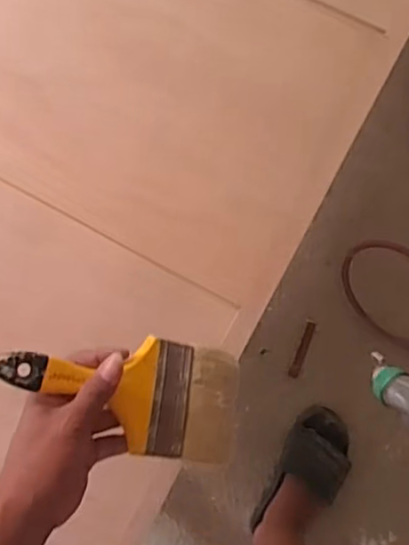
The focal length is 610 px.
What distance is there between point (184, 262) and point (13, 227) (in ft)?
0.591

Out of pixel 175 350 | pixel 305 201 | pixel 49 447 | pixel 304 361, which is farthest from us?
pixel 304 361

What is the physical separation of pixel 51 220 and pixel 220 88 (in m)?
0.219

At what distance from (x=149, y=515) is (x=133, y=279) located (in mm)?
234

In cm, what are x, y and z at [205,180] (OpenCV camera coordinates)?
(0.1, -9.3, 61.3)

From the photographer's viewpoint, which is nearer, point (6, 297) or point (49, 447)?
point (49, 447)

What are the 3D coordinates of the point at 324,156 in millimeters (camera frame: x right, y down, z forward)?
(115, -112, 595)

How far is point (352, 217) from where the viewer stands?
47.96 inches

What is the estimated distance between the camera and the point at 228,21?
604 millimetres

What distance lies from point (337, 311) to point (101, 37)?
799 mm

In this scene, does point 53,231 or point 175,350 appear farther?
point 53,231

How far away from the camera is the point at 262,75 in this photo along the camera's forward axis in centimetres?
60.2

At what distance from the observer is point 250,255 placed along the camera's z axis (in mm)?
603

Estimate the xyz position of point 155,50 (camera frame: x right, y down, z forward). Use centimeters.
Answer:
(-5.0, -22.6, 61.0)

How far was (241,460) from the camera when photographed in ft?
4.109

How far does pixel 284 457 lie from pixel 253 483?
3.34 inches

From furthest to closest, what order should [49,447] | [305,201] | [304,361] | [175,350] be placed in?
1. [304,361]
2. [305,201]
3. [175,350]
4. [49,447]

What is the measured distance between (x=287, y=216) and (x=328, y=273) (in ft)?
2.151

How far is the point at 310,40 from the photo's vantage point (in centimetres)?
59.4

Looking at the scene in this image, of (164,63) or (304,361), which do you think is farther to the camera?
(304,361)

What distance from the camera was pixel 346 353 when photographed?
4.090 feet

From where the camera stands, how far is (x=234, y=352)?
0.601 metres

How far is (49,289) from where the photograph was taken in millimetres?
627
